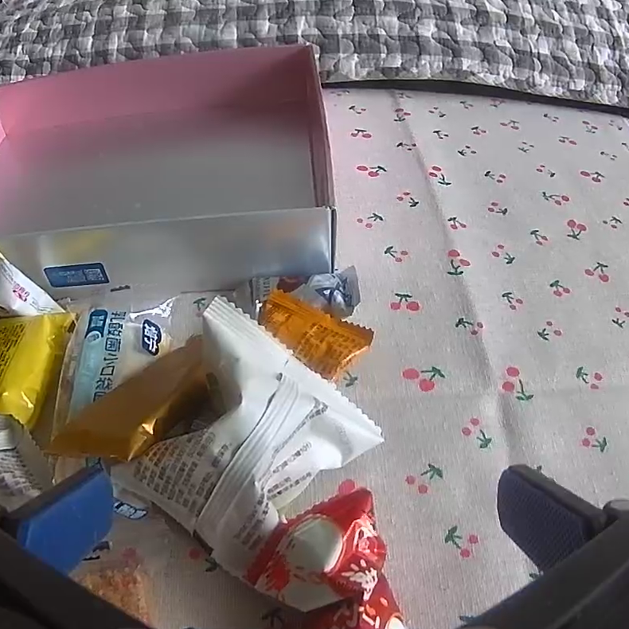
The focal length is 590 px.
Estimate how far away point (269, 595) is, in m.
0.192
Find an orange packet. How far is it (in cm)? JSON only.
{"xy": [325, 344], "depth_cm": 24.6}
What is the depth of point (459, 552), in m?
0.201
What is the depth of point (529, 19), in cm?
40.7
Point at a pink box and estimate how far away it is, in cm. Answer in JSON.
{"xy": [174, 172], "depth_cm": 35.5}
